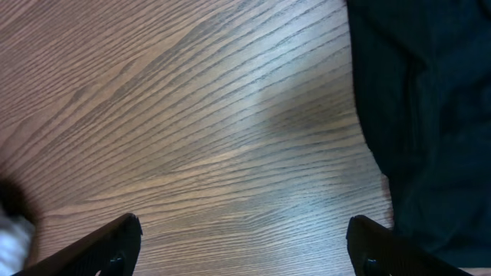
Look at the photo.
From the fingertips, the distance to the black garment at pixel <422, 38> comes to 17.4 cm.
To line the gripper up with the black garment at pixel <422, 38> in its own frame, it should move 12.0 cm right and 6.2 cm up.
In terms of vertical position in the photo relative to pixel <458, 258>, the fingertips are further up.
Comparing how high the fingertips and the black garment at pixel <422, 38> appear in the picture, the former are lower.
